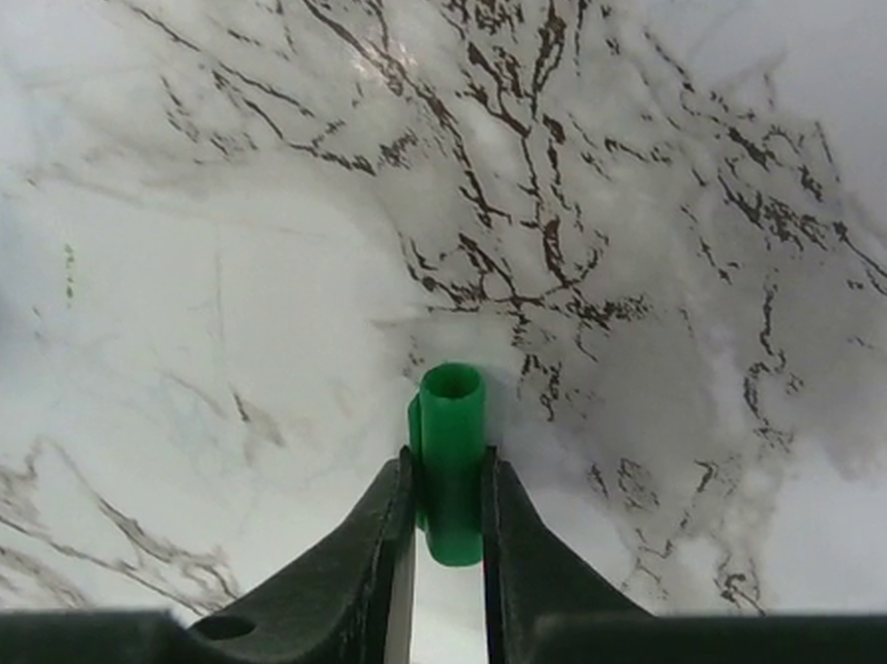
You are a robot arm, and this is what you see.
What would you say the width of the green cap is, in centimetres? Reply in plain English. Side to side, the width of the green cap is about 1.2 centimeters.
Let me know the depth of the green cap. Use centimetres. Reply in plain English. The distance from the camera to the green cap is 13.2 centimeters.
